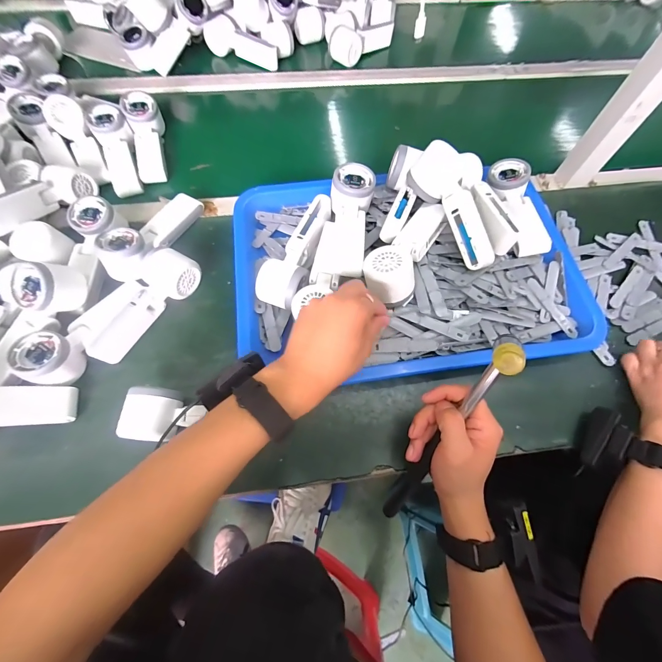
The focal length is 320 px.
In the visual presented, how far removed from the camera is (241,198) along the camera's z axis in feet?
1.57

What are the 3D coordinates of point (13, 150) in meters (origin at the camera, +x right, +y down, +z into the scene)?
(-0.494, -0.281, 0.494)

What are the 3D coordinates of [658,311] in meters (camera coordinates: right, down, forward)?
(0.478, -0.028, 0.463)

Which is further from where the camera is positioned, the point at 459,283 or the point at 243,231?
the point at 243,231

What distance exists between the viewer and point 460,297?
410mm

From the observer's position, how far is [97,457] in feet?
1.34

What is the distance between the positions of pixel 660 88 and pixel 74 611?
0.79 metres

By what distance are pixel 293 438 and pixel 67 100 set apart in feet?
2.25

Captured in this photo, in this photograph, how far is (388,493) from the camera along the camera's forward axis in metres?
1.00

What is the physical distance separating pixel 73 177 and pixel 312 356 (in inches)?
19.66

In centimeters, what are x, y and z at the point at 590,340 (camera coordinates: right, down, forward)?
(33.0, 1.2, 40.3)

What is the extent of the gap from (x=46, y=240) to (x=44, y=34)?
55.8 cm

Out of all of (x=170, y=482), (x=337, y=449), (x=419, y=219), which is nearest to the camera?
(x=170, y=482)

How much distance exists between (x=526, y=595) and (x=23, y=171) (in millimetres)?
972

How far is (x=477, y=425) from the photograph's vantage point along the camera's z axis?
0.995 ft

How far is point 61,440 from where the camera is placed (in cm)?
39.6

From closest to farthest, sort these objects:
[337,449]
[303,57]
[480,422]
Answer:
[480,422]
[337,449]
[303,57]

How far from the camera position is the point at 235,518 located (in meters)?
1.00

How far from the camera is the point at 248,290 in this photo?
0.42m

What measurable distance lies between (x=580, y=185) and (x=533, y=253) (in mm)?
251

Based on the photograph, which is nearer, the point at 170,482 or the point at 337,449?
the point at 170,482

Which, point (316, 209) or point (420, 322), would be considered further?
point (316, 209)

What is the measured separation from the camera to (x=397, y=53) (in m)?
1.02
